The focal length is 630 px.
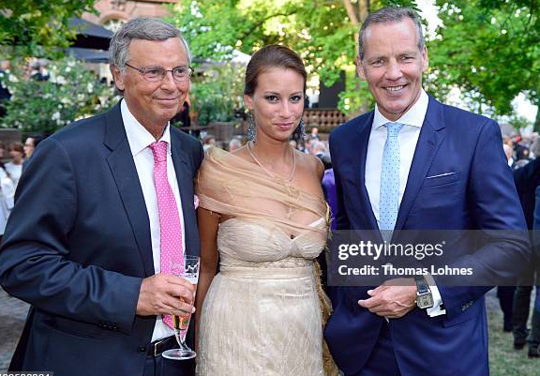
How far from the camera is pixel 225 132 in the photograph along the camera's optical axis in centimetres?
1697

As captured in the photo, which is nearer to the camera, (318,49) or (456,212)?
(456,212)

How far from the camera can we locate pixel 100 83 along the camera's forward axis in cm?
1347

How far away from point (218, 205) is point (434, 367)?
1.43 meters

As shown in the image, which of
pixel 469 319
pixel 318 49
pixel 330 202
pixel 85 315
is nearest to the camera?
pixel 85 315

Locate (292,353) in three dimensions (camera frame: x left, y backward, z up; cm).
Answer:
(-12, -347, -90)

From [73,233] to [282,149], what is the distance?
1527mm

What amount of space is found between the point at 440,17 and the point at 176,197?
529 inches

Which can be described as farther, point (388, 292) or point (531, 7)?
point (531, 7)

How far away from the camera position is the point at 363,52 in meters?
3.25

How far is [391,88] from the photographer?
3.14 m

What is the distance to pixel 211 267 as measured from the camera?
3.72 metres

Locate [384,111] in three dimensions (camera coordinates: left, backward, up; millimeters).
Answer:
(-588, -3237, 394)

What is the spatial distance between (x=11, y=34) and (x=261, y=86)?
415 cm

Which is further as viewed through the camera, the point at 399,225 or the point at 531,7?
the point at 531,7

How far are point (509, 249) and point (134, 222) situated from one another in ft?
5.57

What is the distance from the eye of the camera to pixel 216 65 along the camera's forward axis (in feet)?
67.6

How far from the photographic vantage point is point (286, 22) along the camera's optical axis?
66.1ft

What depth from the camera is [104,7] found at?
3281cm

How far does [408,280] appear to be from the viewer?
294 centimetres

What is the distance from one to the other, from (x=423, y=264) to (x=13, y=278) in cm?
185

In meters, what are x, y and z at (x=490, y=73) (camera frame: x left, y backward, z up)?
(-3.02, -8.64, 1.56)

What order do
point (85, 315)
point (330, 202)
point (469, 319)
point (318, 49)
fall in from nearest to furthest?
1. point (85, 315)
2. point (469, 319)
3. point (330, 202)
4. point (318, 49)
